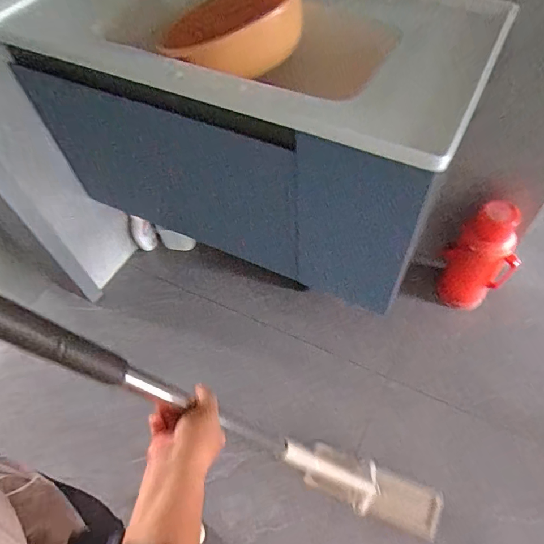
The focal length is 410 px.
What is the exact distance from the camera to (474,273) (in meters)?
1.249

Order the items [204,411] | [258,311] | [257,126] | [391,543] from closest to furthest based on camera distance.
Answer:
[204,411], [257,126], [391,543], [258,311]

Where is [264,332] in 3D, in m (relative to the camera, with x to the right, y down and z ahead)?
(-0.025, 0.212, 1.436)

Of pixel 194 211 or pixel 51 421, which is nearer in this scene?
pixel 194 211

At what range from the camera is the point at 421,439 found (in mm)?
1189

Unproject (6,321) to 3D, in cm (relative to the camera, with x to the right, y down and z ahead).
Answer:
(-18.3, 3.5, 29.8)

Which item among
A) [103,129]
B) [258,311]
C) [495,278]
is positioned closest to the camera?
[103,129]

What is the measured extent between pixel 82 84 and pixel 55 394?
36.31 inches

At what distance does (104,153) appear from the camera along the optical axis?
1.210 meters

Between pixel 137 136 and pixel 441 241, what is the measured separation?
925 mm

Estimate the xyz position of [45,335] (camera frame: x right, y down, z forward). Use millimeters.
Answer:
(-169, 48, 319)

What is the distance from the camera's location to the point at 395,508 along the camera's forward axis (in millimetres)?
1013

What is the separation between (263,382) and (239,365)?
10.5 centimetres

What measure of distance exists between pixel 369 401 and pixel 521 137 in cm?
87.4

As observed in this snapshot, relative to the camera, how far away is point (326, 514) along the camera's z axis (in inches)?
41.37

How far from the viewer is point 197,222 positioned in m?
1.169

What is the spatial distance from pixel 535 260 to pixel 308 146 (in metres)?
1.225

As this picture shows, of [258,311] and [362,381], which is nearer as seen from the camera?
[362,381]

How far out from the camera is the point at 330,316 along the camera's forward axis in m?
1.391

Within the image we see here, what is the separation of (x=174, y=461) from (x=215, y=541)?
2.763 feet

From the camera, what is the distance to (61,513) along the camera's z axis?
374 mm

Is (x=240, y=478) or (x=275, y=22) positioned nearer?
(x=275, y=22)

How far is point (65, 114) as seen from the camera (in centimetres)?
113.5
